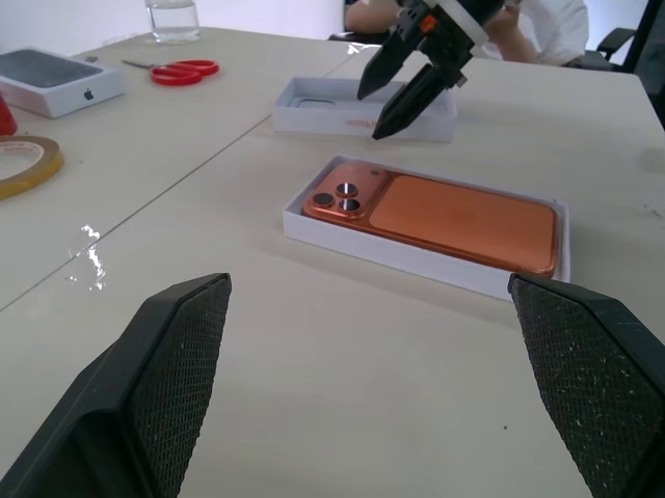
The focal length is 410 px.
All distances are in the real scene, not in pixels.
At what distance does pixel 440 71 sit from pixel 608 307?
0.301 m

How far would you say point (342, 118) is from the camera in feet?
1.338

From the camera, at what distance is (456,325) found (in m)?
0.227

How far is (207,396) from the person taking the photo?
0.277ft

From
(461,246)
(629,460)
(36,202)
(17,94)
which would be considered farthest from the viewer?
(17,94)

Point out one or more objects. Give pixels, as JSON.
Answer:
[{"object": "lid", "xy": [311, 101]}]

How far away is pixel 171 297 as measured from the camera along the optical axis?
7.8 centimetres

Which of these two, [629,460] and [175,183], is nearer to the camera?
[629,460]

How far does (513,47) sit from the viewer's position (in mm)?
852

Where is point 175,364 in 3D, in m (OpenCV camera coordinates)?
(-0.027, 0.019, 0.069)

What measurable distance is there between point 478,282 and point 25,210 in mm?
341

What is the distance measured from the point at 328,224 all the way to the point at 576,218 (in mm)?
188

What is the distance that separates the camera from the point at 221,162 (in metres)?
0.373

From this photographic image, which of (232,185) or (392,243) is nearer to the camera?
(392,243)

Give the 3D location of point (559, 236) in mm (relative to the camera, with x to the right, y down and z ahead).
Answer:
(148, -10, 267)

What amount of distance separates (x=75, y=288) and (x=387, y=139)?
0.295 metres

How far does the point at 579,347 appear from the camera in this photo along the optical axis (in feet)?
0.245

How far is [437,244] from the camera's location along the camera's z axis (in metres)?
0.252
